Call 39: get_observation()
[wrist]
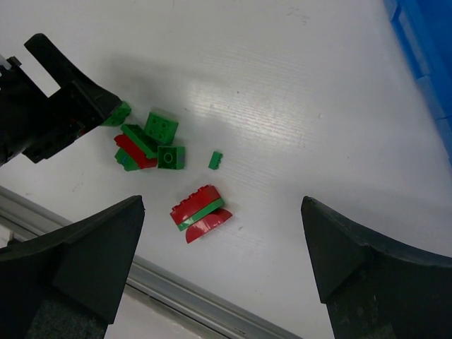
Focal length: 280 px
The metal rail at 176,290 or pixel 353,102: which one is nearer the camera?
pixel 353,102
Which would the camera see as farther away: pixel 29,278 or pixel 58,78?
pixel 58,78
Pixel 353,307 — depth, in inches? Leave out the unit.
3.4
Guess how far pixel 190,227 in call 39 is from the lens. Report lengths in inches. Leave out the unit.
14.3
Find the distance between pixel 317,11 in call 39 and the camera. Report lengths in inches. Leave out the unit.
12.6
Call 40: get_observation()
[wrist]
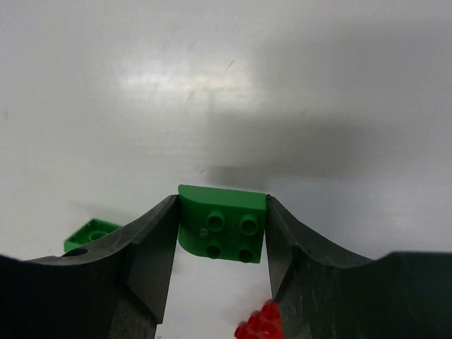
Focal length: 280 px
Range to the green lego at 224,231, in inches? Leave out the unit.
5.2
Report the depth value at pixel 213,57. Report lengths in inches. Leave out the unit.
6.5
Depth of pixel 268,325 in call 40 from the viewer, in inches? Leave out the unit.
7.5
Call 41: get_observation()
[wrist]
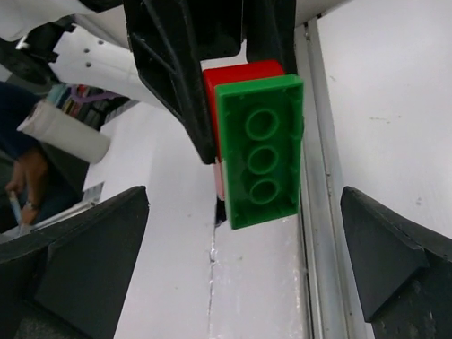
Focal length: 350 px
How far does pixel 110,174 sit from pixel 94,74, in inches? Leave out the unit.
17.5
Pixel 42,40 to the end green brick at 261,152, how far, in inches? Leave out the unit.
16.6
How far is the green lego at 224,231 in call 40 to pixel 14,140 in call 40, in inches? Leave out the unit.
6.9
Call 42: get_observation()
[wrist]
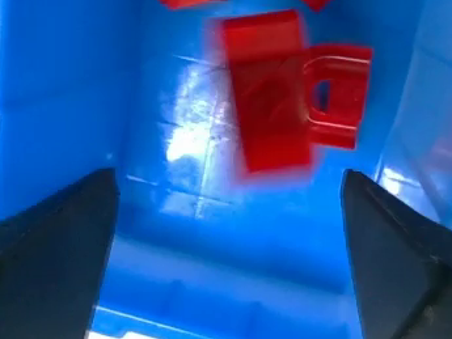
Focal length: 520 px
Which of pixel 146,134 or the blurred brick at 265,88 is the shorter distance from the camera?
blurred brick at 265,88
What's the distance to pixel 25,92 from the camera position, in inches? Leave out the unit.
6.4
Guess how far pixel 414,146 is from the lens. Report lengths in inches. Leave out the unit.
7.5
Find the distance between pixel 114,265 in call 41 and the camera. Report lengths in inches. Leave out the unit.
4.7
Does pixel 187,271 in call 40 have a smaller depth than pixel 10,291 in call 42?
No
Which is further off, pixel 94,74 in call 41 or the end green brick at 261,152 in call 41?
pixel 94,74 in call 41
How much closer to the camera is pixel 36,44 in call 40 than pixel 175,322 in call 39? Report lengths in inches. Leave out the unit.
9.4
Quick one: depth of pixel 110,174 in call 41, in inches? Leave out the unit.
34.2
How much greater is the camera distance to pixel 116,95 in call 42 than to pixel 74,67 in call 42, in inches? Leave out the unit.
1.7
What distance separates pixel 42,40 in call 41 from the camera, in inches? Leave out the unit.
17.6
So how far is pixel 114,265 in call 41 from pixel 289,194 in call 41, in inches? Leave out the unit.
2.9
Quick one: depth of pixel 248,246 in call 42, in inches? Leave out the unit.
10.6
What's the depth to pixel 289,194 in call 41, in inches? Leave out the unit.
6.0
